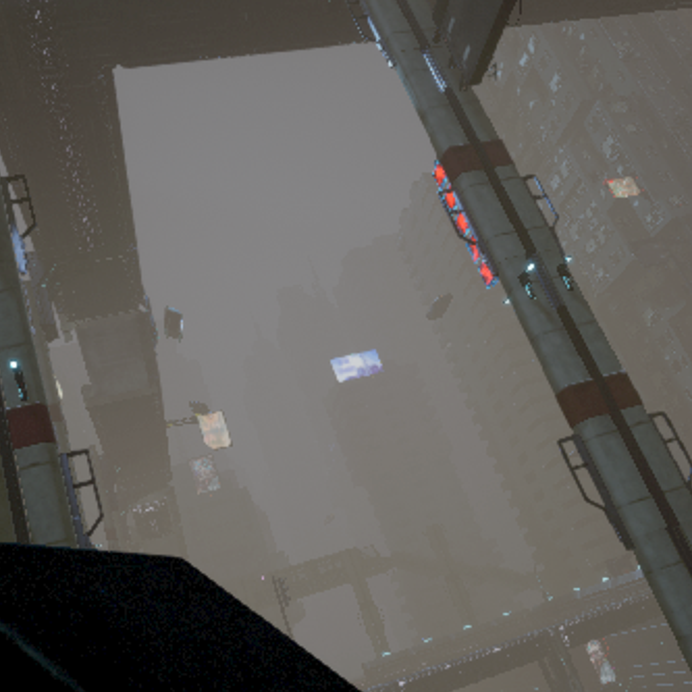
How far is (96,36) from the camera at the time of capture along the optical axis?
2999 centimetres

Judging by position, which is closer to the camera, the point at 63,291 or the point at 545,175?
the point at 63,291

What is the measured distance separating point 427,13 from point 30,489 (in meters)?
21.8

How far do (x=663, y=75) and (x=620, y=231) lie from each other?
55.2 feet

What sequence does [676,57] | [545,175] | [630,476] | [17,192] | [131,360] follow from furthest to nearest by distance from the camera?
[545,175]
[676,57]
[131,360]
[17,192]
[630,476]

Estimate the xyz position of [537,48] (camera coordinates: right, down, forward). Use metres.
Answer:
(20.84, -31.94, 82.75)

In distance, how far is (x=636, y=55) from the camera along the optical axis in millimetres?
74504

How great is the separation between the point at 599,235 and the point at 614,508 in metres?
62.1

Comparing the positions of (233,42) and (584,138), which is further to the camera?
(584,138)

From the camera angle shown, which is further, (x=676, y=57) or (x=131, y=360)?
(x=676, y=57)

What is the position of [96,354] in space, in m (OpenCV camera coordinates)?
(-18.38, 0.88, 48.04)

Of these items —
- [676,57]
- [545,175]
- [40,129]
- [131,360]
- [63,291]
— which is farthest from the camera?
[545,175]

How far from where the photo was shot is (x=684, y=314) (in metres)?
71.8

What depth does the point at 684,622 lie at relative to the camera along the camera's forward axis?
16586 mm

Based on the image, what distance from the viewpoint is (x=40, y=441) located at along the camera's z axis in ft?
51.1

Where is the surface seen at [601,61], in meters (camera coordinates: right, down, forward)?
(25.61, -27.90, 75.94)

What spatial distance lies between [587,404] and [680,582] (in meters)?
5.28

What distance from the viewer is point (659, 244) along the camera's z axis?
67746mm

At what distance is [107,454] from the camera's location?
57.8 meters

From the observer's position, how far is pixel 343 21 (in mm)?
34194

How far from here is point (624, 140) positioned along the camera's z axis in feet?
231

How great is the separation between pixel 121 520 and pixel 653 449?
58022 millimetres

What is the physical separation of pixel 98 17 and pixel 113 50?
1.58m
